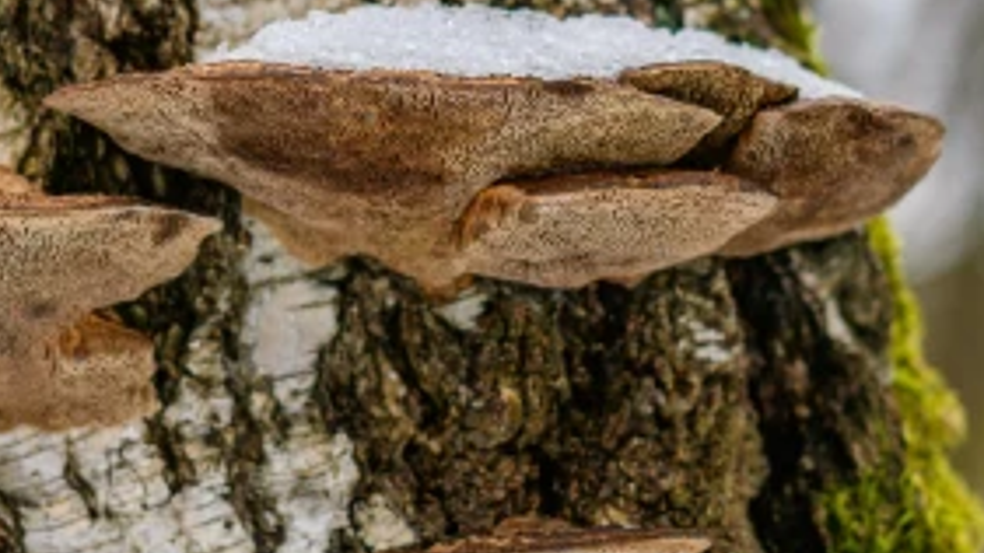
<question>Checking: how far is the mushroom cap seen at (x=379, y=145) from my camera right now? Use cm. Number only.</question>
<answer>37</answer>
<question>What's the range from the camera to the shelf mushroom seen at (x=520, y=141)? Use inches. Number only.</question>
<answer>15</answer>
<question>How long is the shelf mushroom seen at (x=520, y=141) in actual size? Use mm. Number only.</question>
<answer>162</answer>
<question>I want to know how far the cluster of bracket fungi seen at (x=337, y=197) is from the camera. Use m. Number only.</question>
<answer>0.39</answer>
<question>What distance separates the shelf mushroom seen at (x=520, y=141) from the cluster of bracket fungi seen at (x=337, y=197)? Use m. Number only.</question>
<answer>0.04</answer>
